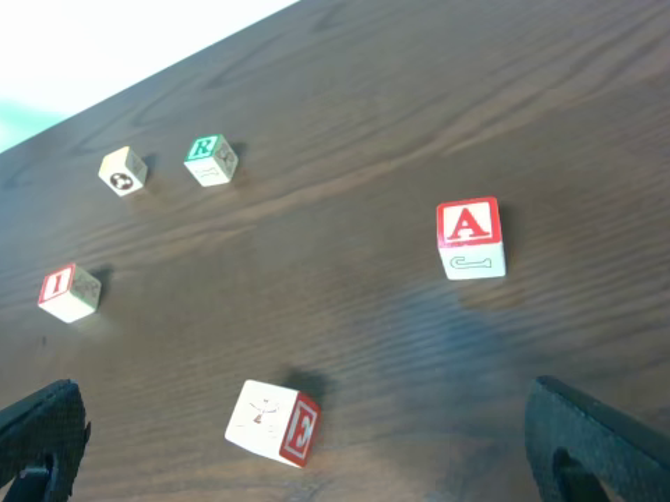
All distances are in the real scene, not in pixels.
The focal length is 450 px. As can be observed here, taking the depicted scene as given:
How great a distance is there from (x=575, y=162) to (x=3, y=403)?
1.382 feet

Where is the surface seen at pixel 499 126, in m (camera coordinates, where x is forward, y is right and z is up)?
(0.303, 0.106, 0.081)

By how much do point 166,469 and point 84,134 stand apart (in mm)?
463

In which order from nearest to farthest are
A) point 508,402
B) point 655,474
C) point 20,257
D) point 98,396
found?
point 655,474
point 508,402
point 98,396
point 20,257

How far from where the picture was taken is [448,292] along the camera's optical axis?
9.73 inches

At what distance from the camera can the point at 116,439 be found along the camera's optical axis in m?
0.265

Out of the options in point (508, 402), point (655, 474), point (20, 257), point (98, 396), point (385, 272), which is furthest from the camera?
point (20, 257)

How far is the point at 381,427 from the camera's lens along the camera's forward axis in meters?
0.218

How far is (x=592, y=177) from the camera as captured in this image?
0.258m

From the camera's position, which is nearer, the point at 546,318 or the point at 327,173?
the point at 546,318

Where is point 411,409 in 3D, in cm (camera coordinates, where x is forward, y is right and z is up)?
(21.8, 3.5, -7.5)

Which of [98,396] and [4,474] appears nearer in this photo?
[4,474]

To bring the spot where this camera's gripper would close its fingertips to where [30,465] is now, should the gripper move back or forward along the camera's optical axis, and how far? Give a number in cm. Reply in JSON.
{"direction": "back", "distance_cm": 1.9}

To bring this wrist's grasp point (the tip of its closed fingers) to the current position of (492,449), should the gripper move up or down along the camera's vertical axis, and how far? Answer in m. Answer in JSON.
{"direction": "down", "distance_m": 0.050}

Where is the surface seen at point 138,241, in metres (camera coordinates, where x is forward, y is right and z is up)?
(0.372, -0.167, 0.008)

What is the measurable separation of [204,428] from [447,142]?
23.6 cm

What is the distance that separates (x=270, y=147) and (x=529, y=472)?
0.968ft

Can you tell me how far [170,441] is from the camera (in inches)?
9.91

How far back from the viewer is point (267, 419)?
208 millimetres

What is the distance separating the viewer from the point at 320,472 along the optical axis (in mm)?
215

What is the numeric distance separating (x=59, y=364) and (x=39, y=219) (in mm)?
216

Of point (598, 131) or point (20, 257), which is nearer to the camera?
point (598, 131)

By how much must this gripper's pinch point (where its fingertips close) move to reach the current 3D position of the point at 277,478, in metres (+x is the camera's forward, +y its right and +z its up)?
(0.125, -0.020, -0.077)

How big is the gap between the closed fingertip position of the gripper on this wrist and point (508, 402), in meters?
0.143

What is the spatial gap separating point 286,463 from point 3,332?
0.991ft

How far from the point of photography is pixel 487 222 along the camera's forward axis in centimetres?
22.8

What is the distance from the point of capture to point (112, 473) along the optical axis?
9.92 inches
